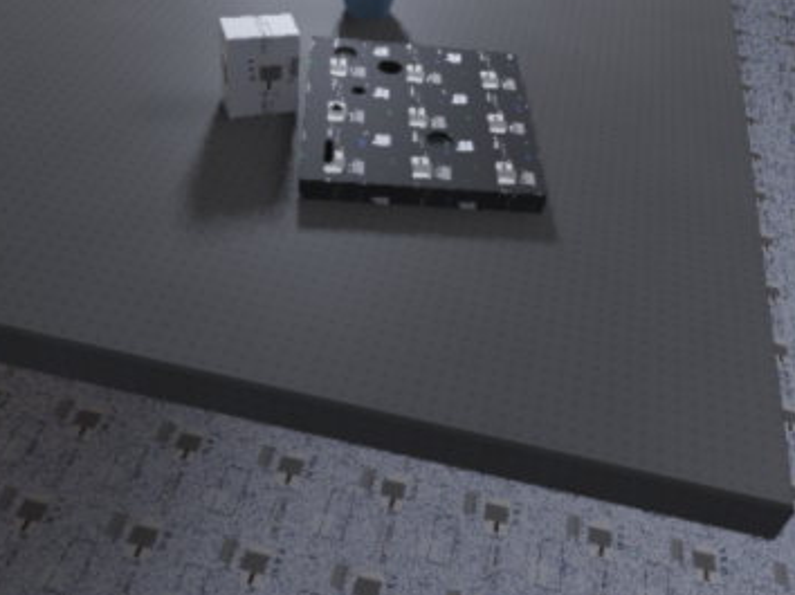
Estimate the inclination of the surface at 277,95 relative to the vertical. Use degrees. 0°
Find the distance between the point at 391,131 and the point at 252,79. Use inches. 4 inches
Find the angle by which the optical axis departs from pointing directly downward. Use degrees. 44°
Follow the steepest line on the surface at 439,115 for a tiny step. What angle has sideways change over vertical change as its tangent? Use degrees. 90°
